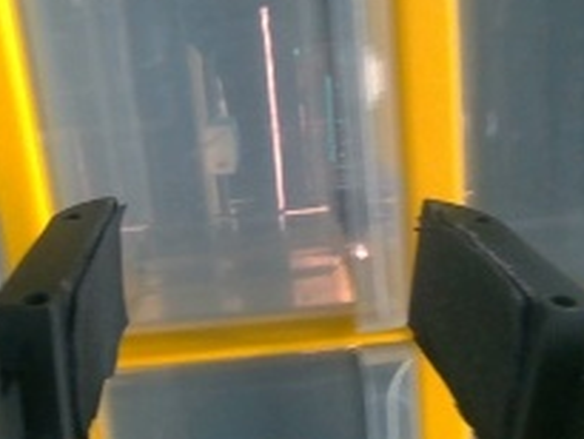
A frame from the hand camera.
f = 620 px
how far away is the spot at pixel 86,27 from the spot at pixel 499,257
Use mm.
106 mm
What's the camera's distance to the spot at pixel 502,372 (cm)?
8.0 cm
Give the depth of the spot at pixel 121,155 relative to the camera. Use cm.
14.9 cm
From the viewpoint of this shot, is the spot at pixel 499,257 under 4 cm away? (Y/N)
N
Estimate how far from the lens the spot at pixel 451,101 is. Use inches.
5.4 in
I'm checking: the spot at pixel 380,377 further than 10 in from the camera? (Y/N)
N
